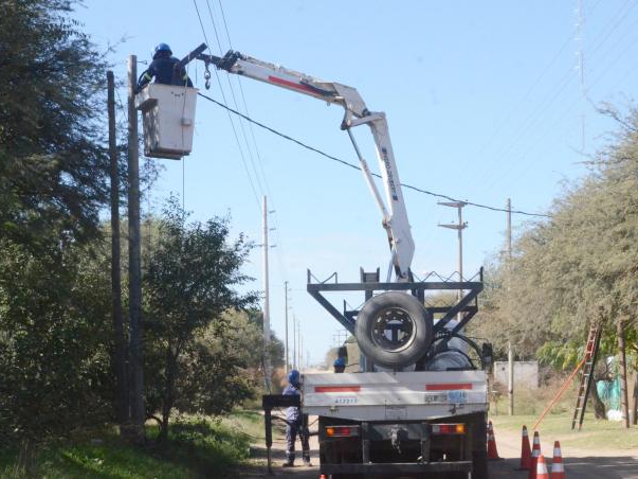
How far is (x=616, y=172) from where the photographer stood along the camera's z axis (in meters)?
22.5

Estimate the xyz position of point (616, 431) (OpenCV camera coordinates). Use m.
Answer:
(8.24, 5.32, 28.80)

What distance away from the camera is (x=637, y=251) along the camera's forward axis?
70.9 ft

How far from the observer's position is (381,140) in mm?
16719

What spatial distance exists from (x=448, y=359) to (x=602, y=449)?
1044cm

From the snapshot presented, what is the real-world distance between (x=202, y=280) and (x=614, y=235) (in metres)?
9.30

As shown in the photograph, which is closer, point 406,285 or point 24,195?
point 406,285

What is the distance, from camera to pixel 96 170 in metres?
18.3

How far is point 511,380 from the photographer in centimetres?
4311

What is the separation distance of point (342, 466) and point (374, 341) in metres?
1.60

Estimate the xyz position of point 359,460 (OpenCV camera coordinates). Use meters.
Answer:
(0.54, 2.94, 13.94)

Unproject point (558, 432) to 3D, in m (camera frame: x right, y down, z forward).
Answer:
(7.27, 5.87, 31.62)

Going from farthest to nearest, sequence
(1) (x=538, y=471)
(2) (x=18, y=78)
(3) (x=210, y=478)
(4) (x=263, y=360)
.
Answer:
(4) (x=263, y=360) → (3) (x=210, y=478) → (2) (x=18, y=78) → (1) (x=538, y=471)

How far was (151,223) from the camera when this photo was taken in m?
24.2

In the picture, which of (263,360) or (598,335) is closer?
(598,335)

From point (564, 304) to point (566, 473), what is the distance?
789 centimetres

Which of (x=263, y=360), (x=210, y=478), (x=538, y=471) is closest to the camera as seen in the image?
(x=538, y=471)

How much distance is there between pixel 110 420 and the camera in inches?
696

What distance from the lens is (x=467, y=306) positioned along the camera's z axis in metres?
14.5

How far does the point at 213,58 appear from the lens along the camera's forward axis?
1708 cm

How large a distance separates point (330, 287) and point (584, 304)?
11772 millimetres

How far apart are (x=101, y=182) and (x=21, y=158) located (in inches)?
117

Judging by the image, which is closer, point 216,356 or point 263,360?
point 216,356
